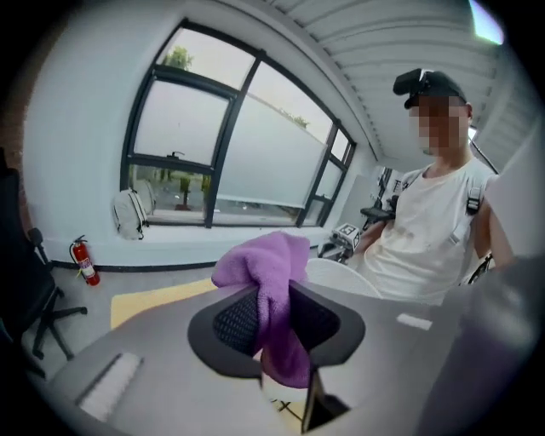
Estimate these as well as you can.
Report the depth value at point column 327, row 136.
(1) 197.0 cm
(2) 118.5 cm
(1) 197.0 cm
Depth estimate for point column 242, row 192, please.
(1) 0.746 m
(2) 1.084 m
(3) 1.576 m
(3) 1.576 m
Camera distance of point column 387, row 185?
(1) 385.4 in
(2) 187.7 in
(2) 187.7 in
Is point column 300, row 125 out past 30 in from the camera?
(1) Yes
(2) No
(1) Yes
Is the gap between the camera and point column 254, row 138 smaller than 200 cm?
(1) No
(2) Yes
(2) Yes
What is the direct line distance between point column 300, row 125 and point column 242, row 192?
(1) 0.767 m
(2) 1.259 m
(2) 1.259 m
